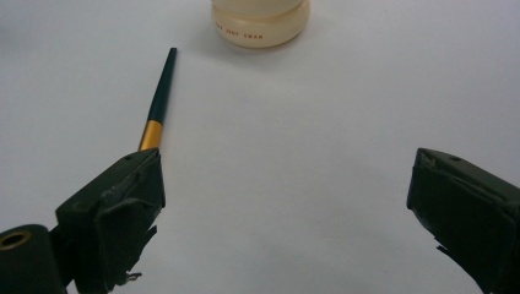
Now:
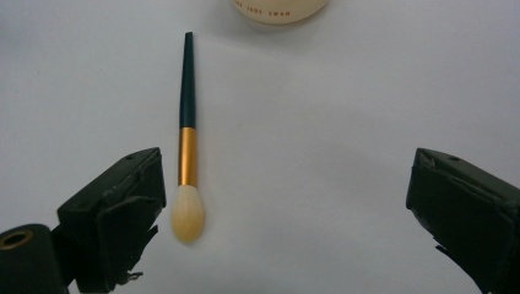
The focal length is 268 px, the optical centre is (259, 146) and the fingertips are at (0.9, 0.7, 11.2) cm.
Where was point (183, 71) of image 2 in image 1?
[161, 77]
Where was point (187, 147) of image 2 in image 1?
[149, 139]
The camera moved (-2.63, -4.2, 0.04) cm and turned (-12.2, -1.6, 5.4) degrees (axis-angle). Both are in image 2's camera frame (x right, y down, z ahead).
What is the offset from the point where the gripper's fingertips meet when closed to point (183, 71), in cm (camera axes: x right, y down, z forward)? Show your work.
In image 1: (161, 77)
Lens distortion: small
Without the rotation = (161, 77) rotated by (12.2, 1.6, -5.4) degrees = (153, 23)
Shift in y = 23 − 71 = -48 px
Pixels from centre = 23 − 146 = -123 px
Depth = (focal length × move down − pixels from centre × move ahead) / shift = (268 × (-4.2) − (-123) × 0.04) / (-48) = (-1125.6 − (-4.92)) / (-48) = -1120.68 / (-48) = 23.3 cm
Right of the camera = (x − centre x) × depth / focal length = (183 − 259) × 23.3 / 268 = -6.6 cm
Down from the camera = (y − centre y) × depth / focal length = (71 − 146) × 23.3 / 268 = -6.5 cm
Offset = (right, down, depth) − fingertips = (-6.6, -6.5, 23.3) − (0.9, 0.7, 11.2) = (-7.5, -7.2, 12.1) cm
Between the fingers? no
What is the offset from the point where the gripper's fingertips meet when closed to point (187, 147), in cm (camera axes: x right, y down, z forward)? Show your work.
In image 1: (149, 139)
Lens distortion: small
Without the rotation = (149, 139) rotated by (12.2, 1.6, -5.4) degrees = (152, 92)
Shift in y = 92 − 147 = -55 px
Pixels from centre = 92 − 146 = -54 px
Depth = (focal length × move down − pixels from centre × move ahead) / shift = (268 × (-4.2) − (-54) × 0.04) / (-55) = (-1125.6 − (-2.16)) / (-55) = -1123.44 / (-55) = 20.4 cm
Right of the camera = (x − centre x) × depth / focal length = (187 − 259) × 20.4 / 268 = -5.5 cm
Down from the camera = (y − centre y) × depth / focal length = (147 − 146) × 20.4 / 268 = 0.1 cm
Offset = (right, down, depth) − fingertips = (-5.5, 0.1, 20.4) − (0.9, 0.7, 11.2) = (-6.4, -0.6, 9.2) cm
Between the fingers? no
